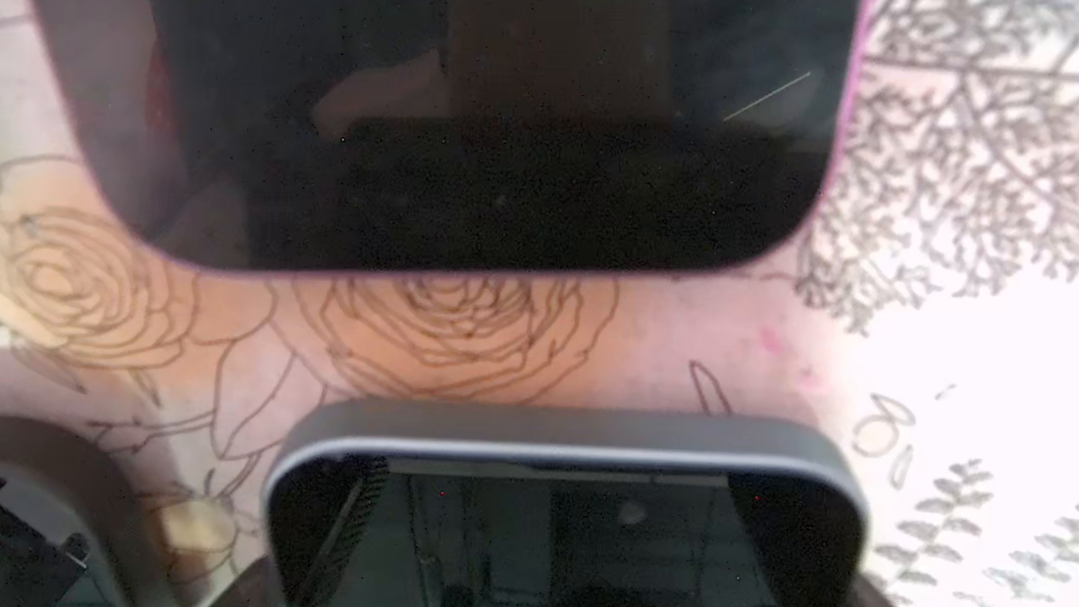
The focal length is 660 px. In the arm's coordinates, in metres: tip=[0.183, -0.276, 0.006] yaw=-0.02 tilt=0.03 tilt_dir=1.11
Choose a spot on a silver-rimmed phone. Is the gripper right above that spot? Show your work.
Silver-rimmed phone: pixel (558, 438)
Spot straight below the gripper: (545, 597)
Offset right in the image ≈ 0.002 m
Offset up in the image ≈ 0.030 m
Image right, in the arm's axes = (cos(yaw), sin(yaw)) = (cos(-0.02), sin(-0.02)) = (1.000, -0.020)
Image up, in the arm's axes = (-sin(yaw), cos(yaw)) = (0.020, 1.000)
Move = offset right × image right + offset up × image up = 0.002 × (1.000, -0.020) + 0.030 × (0.020, 1.000) = (0.003, 0.030) m
Goal = tip + move = (0.183, -0.276) + (0.003, 0.030) = (0.186, -0.246) m
Length of the move = √(0.003² + 0.030²) = 0.030 m
Lined up (within 0.02 m)? 0.030 ≥ 0.02, so no
